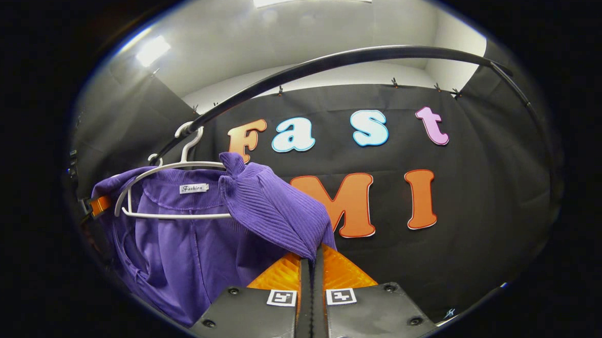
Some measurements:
(1) Guess how far the surface at (x=382, y=275) is from the lens. (Unit: cm)
Solution: ~54.1 cm
(2) From where the camera is, is the surface at (x=292, y=224) the more distant one compared to the surface at (x=168, y=160)? Answer yes or no.
Solution: no
(3) What's the z-distance of the surface at (x=218, y=107) from the camera (cm)?
Solution: ~21.1 cm
(4) The surface at (x=410, y=256) is how far from the camera (cm)?
Solution: ~54.0 cm
(5) What depth does the camera see the surface at (x=178, y=177) at (cm)?
Solution: ~25.0 cm
(6) Please report the distance between the lens and the surface at (x=329, y=151). (Unit: cm)
Solution: ~82.2 cm
(7) In three-dimensional space, how far apart are the surface at (x=218, y=107) and the surface at (x=382, y=275) (cm)?
Solution: ~90.2 cm
